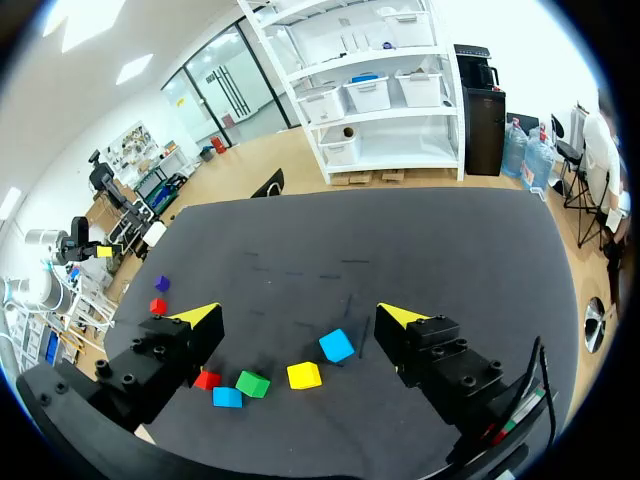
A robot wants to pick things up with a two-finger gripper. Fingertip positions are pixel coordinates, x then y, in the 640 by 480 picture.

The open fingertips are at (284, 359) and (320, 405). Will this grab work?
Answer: Yes

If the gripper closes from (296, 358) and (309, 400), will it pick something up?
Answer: Yes

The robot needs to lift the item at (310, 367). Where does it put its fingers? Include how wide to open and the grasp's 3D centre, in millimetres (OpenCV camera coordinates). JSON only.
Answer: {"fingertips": [[301, 358], [313, 396]], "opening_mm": 56, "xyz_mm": [1, 182, 221]}

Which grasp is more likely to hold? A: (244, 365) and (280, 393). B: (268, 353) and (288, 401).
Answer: A

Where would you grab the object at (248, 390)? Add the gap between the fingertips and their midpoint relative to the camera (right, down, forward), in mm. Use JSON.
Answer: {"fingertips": [[248, 407], [267, 362]], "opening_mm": 79, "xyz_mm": [-68, 211, 231]}

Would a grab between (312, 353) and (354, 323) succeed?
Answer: Yes

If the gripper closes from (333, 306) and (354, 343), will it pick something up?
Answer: No

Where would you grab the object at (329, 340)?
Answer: [[321, 358], [358, 338]]

